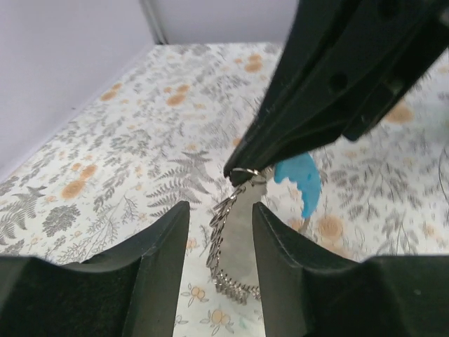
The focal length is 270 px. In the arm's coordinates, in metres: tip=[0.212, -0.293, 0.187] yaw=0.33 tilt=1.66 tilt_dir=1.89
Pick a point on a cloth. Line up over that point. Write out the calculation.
Cloth: at (150, 147)
Spot straight below the gripper: (259, 311)
Offset right in the image ≈ -0.170 m
Offset up in the image ≈ 0.282 m
Image right, in the arm's axes = (cos(yaw), sin(yaw)) = (cos(0.33), sin(0.33)) = (0.946, 0.324)
Image up, in the arm's axes = (-sin(yaw), cos(yaw)) = (-0.324, 0.946)
Move = offset right × image right + offset up × image up = -0.170 × (0.946, 0.324) + 0.282 × (-0.324, 0.946) = (-0.252, 0.212) m
Goal = tip + move = (0.212, -0.293) + (-0.252, 0.212) = (-0.040, -0.081) m
Distance to move = √((-0.252)² + 0.212²) = 0.329 m
Already lined up (within 0.02 m)? 0.329 ≥ 0.02, so no
